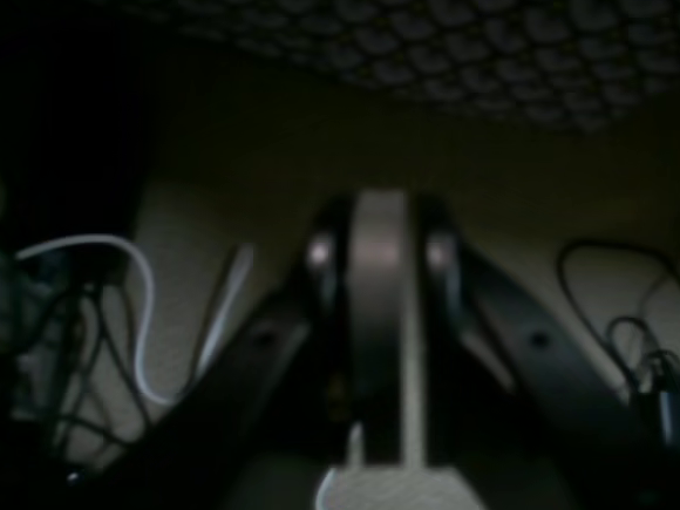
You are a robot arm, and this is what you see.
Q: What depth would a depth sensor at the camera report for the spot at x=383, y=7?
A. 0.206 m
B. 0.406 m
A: B
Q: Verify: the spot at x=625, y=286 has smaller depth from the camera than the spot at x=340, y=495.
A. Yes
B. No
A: B
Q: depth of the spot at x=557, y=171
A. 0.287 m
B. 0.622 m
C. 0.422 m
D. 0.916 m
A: D
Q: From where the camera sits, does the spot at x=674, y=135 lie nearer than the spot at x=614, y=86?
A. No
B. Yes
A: A
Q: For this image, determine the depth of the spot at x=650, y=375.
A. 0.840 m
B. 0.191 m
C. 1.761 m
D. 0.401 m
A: A
